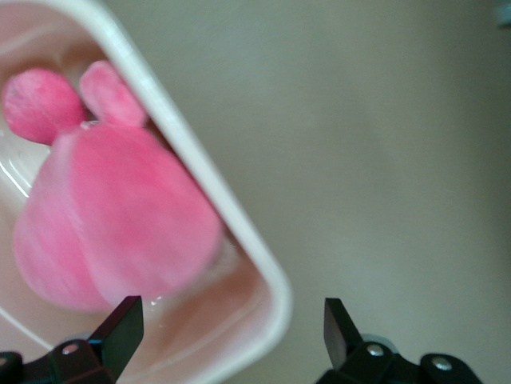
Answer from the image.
the box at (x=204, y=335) z-depth (inches) = 13.1
the toy z-depth (inches) = 9.1
the toy horizontal side vs hand = left
sideways alignment to the box (inches) = left 1.8
